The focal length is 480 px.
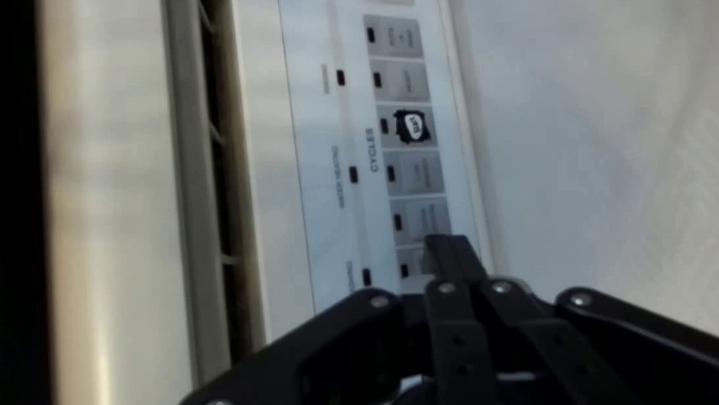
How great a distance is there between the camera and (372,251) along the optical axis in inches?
6.92

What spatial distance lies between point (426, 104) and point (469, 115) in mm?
35

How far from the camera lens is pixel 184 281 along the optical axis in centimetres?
13.6

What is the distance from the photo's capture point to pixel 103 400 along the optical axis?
0.12 m

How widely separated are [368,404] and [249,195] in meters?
0.08

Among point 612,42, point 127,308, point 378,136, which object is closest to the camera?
point 127,308

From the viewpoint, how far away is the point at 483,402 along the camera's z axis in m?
0.08

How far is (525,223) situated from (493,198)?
0.02 meters

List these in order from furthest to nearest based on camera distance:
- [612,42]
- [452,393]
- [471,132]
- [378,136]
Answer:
[612,42] > [471,132] > [378,136] > [452,393]

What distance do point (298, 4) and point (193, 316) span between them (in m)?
0.11

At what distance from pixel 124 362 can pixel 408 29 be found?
153mm

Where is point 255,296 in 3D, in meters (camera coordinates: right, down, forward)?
(-0.034, 0.031, 0.158)

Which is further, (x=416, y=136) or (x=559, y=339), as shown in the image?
(x=416, y=136)

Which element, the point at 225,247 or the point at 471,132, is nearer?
the point at 225,247

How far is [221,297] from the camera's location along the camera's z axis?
14.6 centimetres

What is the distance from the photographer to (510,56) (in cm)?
24.2

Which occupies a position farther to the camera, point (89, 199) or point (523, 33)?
point (523, 33)

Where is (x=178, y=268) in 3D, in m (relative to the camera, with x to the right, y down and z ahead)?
(-0.051, 0.018, 0.135)

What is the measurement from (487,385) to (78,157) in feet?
0.38

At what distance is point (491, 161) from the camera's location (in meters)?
0.22

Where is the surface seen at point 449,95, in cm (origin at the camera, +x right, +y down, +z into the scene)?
(3.7, -4.4, 19.9)

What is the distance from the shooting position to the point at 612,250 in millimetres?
260

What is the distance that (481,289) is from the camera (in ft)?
0.42
